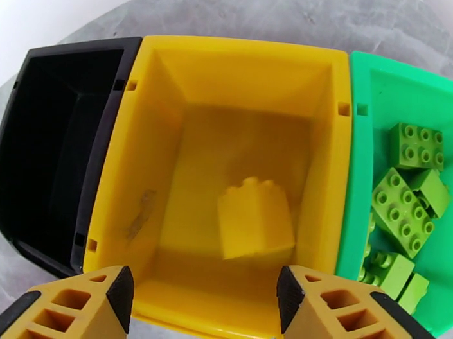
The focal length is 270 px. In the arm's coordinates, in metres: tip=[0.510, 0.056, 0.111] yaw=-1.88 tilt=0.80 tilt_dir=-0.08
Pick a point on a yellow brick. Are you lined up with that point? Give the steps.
Yellow brick: at (256, 218)
Going straight down, the gripper lands at: (232, 258)
Offset right in the picture ~ 0.014 m
Offset up in the picture ~ 0.024 m
Picture right, in the arm's axes = (cos(yaw), sin(yaw)) = (cos(-1.88), sin(-1.88)) = (-0.304, -0.953)
Picture up, in the arm's axes = (-sin(yaw), cos(yaw)) = (0.953, -0.304)
Move = offset right * picture right + offset up * picture up = 0.014 * (-0.304, -0.953) + 0.024 * (0.953, -0.304) = (0.019, -0.021) m
Goal = tip + move = (0.510, 0.056) + (0.019, -0.021) = (0.529, 0.035) m
Distance to move = sqrt(0.019**2 + (-0.021)**2) = 0.028 m
Lined up (within 0.02 m)? 0.028 >= 0.02, so no
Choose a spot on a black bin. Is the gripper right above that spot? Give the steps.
Black bin: at (68, 54)
Going straight down, the gripper lands at: (232, 258)
Offset right in the picture ~ -0.106 m
Offset up in the picture ~ 0.134 m
Picture right, in the arm's axes = (cos(yaw), sin(yaw)) = (cos(-1.88), sin(-1.88)) = (-0.304, -0.953)
Picture up, in the arm's axes = (-sin(yaw), cos(yaw)) = (0.953, -0.304)
Move = offset right * picture right + offset up * picture up = -0.106 * (-0.304, -0.953) + 0.134 * (0.953, -0.304) = (0.160, 0.060) m
Goal = tip + move = (0.510, 0.056) + (0.160, 0.060) = (0.670, 0.116) m
Distance to move = sqrt(0.160**2 + 0.060**2) = 0.171 m
Lined up (within 0.02 m)? 0.171 >= 0.02, so no
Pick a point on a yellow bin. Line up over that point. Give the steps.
Yellow bin: at (241, 51)
Going straight down, the gripper lands at: (232, 258)
Offset right in the picture ~ 0.015 m
Offset up in the picture ~ 0.109 m
Picture right, in the arm's axes = (cos(yaw), sin(yaw)) = (cos(-1.88), sin(-1.88)) = (-0.304, -0.953)
Picture up, in the arm's axes = (-sin(yaw), cos(yaw)) = (0.953, -0.304)
Move = offset right * picture right + offset up * picture up = 0.015 * (-0.304, -0.953) + 0.109 * (0.953, -0.304) = (0.099, -0.047) m
Goal = tip + move = (0.510, 0.056) + (0.099, -0.047) = (0.609, 0.009) m
Distance to move = sqrt(0.099**2 + (-0.047)**2) = 0.110 m
Lined up before moving (within 0.02 m)? 0.110 >= 0.02, so no
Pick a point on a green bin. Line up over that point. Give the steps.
Green bin: at (389, 70)
Going straight down, the gripper lands at: (232, 258)
Offset right in the picture ~ 0.096 m
Offset up in the picture ~ 0.091 m
Picture right, in the arm's axes = (cos(yaw), sin(yaw)) = (cos(-1.88), sin(-1.88)) = (-0.304, -0.953)
Picture up, in the arm's axes = (-sin(yaw), cos(yaw)) = (0.953, -0.304)
Move = offset right * picture right + offset up * picture up = 0.096 * (-0.304, -0.953) + 0.091 * (0.953, -0.304) = (0.058, -0.119) m
Goal = tip + move = (0.510, 0.056) + (0.058, -0.119) = (0.568, -0.063) m
Distance to move = sqrt(0.058**2 + (-0.119)**2) = 0.132 m
Lined up before moving (within 0.02 m)? 0.132 >= 0.02, so no
